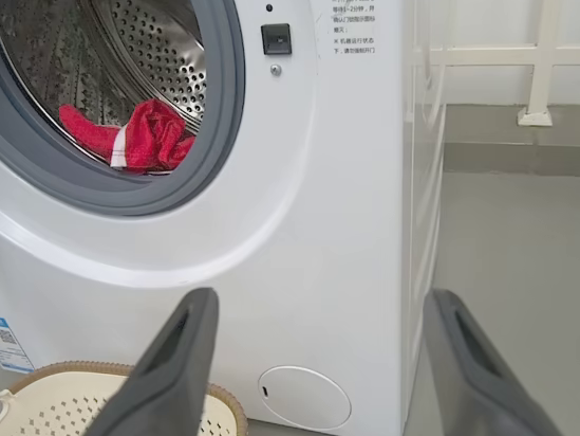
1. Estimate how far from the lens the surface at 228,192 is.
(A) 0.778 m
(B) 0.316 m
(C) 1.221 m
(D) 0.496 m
D
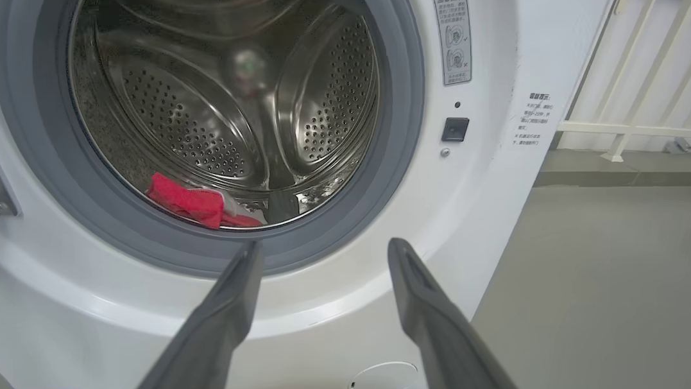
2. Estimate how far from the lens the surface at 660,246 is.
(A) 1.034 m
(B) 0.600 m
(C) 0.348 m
A
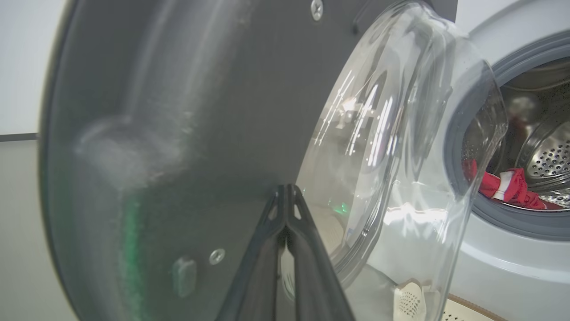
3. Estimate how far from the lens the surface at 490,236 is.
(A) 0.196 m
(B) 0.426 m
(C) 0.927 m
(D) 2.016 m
B
